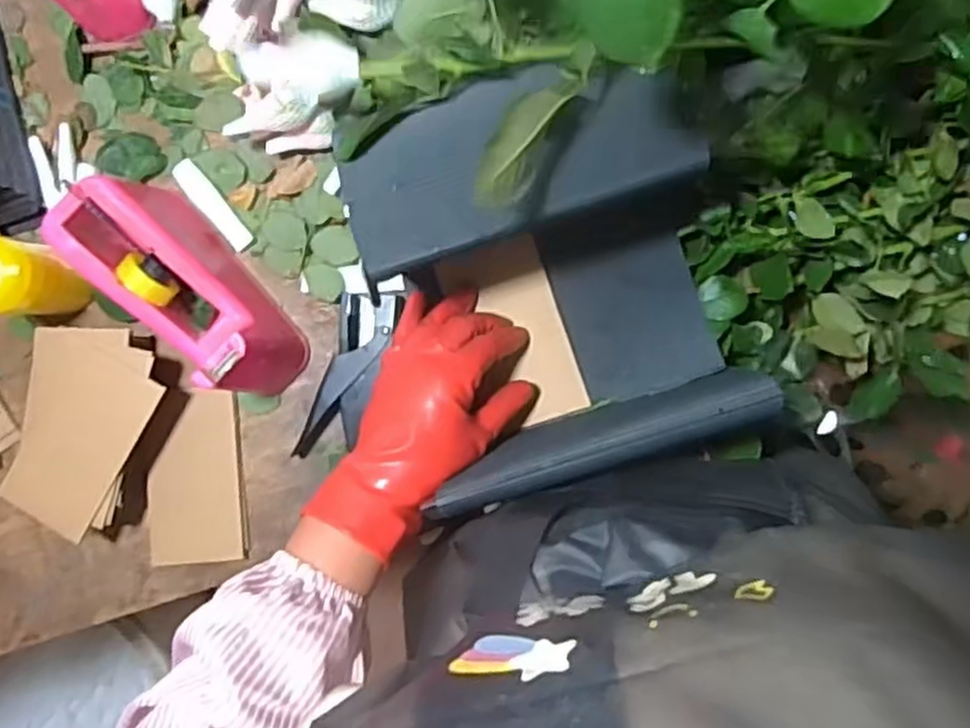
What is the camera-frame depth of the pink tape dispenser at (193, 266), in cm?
58.3
